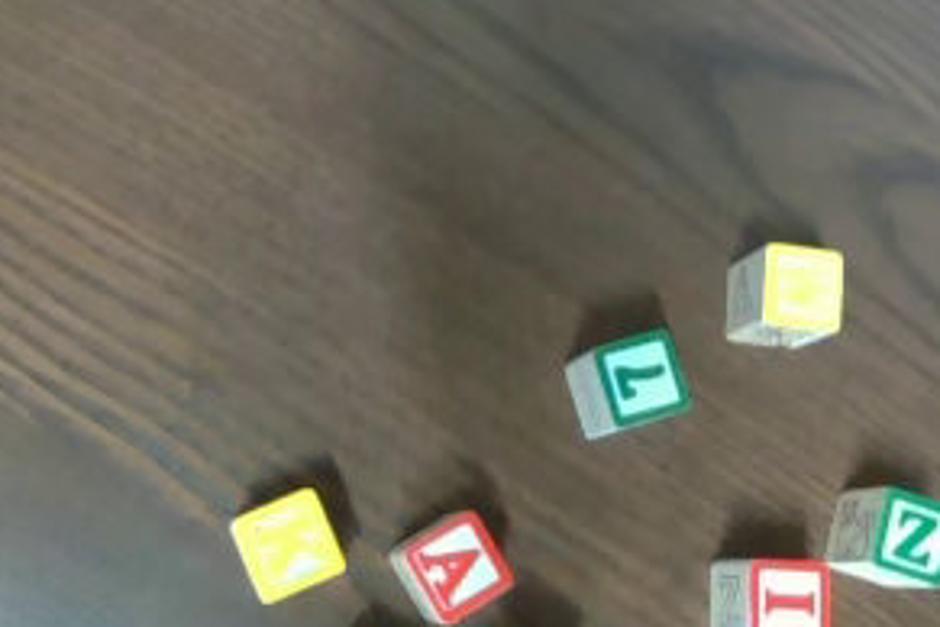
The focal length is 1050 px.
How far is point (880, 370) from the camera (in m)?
0.414
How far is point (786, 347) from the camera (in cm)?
40.9
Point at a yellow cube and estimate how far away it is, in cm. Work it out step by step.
Pixel: (285, 541)
Edge pixels: (247, 562), (330, 528)
Size in pixels = sqrt((330 - 247)^2 + (562 - 528)^2) = 90 px
Actual size: about 3.0 cm
Distance from the camera = focal length * actual size / size in pixels = 1050 * 3.0 / 90 = 35.0 cm
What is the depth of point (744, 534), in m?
0.400
